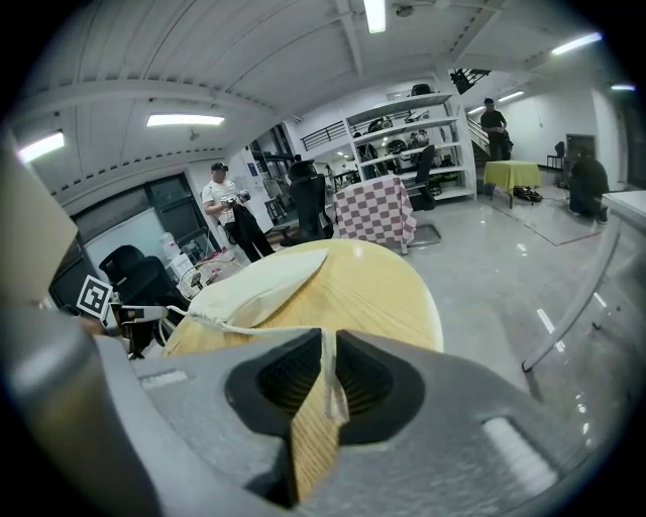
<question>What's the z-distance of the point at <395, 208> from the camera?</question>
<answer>Depth: 126.2 centimeters.</answer>
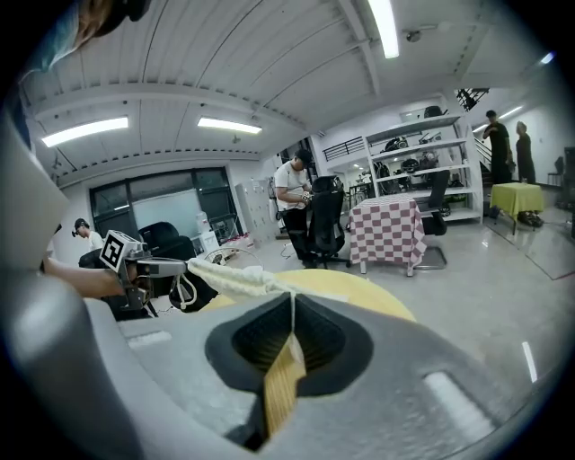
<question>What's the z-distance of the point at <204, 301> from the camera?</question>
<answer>Depth: 94.7 centimeters.</answer>
